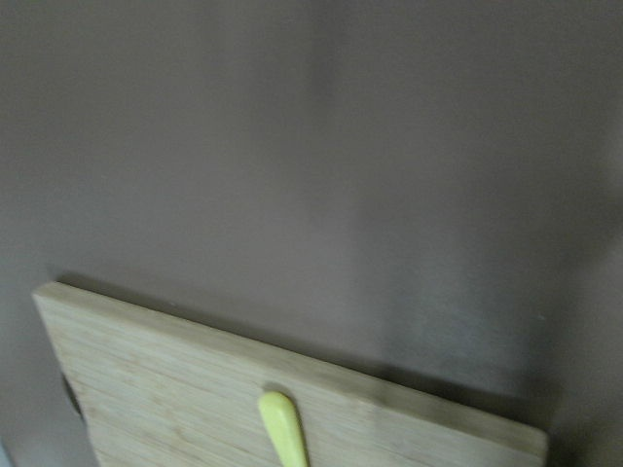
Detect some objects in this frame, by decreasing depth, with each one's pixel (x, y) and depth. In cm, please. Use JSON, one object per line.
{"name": "wooden cutting board", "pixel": [152, 387], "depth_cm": 30.9}
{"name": "yellow-green handled utensil", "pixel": [279, 415], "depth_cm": 25.4}

